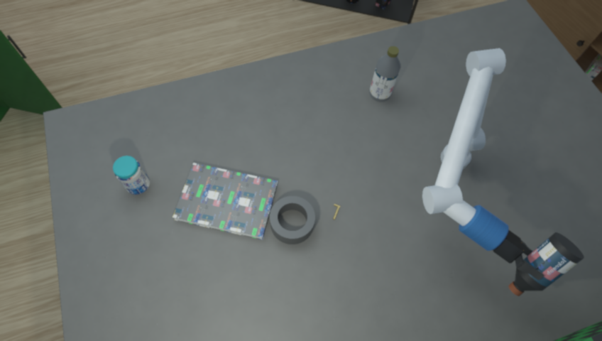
sensor-to-bottle at (x=547, y=263) distance: 87.7 cm
camera range to the jar at (x=130, y=175): 106.2 cm
distance the jar at (x=130, y=175) to point (x=236, y=79): 46.2 cm
farther from camera (point (x=220, y=225) vs point (x=243, y=111)): point (x=243, y=111)
viewer distance to point (x=236, y=79): 134.0 cm
